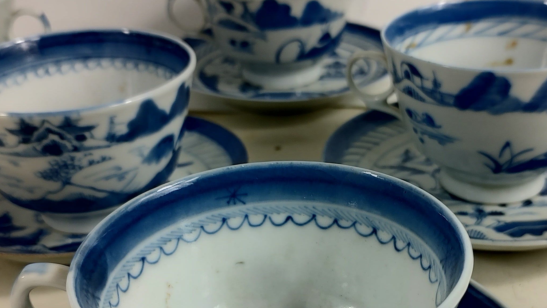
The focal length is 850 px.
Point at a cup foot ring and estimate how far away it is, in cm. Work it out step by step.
Position in the image: (492, 191)
Endpoints: (441, 185), (540, 192)
Size in pixels = √((540 − 441)² + (192 − 185)²) = 99 px
Physical size ≈ 3.9 cm
Distance = focal length × physical size / size in pixels = 850 × 3.9 / 99 = 33.5 cm
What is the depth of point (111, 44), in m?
0.371
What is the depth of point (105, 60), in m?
0.372
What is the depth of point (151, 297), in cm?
24.6
